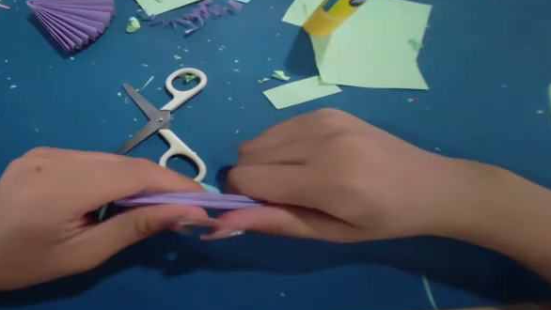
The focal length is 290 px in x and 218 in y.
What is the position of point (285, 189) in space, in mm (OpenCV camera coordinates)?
(2, 17, 132)

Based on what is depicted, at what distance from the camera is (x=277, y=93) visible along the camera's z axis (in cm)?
22.3

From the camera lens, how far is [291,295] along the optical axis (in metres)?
0.197

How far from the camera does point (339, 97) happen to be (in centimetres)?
24.0

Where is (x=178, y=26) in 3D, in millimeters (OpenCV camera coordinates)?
(-69, -136, 211)

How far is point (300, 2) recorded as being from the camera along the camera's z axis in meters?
0.254

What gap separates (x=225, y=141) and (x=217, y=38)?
0.113 metres

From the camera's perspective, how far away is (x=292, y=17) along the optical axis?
247 mm

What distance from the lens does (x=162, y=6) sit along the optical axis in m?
0.209

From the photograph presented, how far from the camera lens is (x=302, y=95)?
230 millimetres

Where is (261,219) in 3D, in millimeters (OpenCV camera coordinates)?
(-7, 34, 137)

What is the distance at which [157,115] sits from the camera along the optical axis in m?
0.187

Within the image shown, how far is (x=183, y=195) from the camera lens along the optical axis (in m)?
0.126
